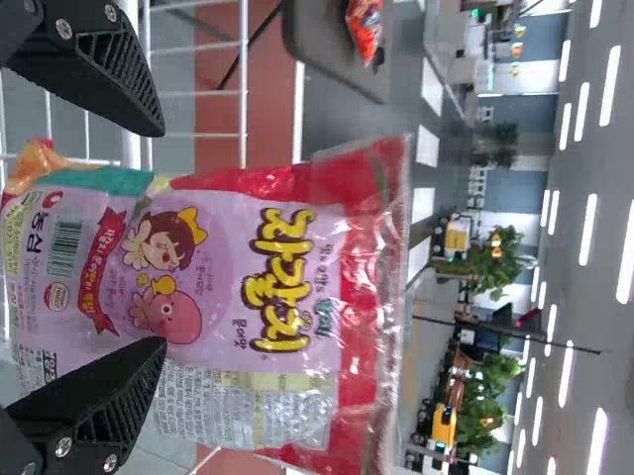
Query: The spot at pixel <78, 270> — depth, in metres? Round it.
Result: It's 0.19 metres away.
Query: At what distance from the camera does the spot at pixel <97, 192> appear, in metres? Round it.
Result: About 0.20 metres.
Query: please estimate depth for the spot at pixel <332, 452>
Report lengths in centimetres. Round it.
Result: Estimated at 20 centimetres.
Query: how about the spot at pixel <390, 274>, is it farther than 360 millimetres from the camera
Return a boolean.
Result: false
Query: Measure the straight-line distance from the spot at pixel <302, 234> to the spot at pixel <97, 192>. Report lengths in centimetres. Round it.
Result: Looks like 11 centimetres.
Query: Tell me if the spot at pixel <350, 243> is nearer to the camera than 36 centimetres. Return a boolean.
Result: true
